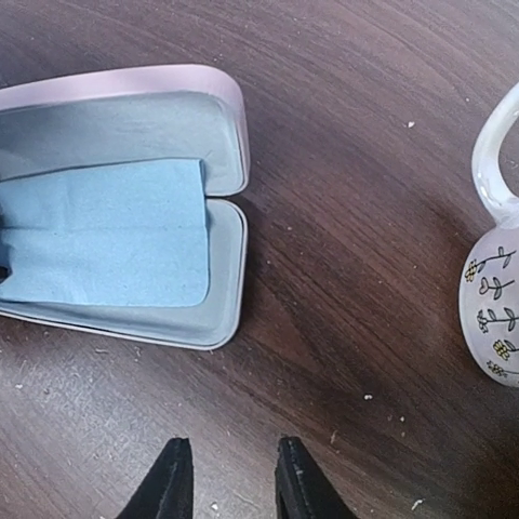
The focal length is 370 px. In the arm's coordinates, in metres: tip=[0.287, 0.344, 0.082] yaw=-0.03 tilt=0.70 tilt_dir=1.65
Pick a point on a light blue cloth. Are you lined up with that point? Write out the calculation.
Light blue cloth: at (104, 235)
Going straight down, the gripper lands at: (248, 416)
Error right in the image ~ -0.068 m
Error up in the image ~ 0.087 m
Image right, in the arm's axes = (cos(yaw), sin(yaw)) = (cos(-0.03), sin(-0.03)) = (1.000, -0.030)
Image up, in the arm's axes = (-sin(yaw), cos(yaw)) = (0.030, 1.000)
Move = error right * image right + error up * image up = -0.068 * (1.000, -0.030) + 0.087 * (0.030, 1.000) = (-0.065, 0.089) m
Target = tip + move = (0.287, 0.344) + (-0.065, 0.089) = (0.222, 0.433) m
Length of the move = sqrt((-0.065)**2 + 0.089**2) = 0.110 m
Lined up (within 0.02 m)? 0.110 >= 0.02, so no
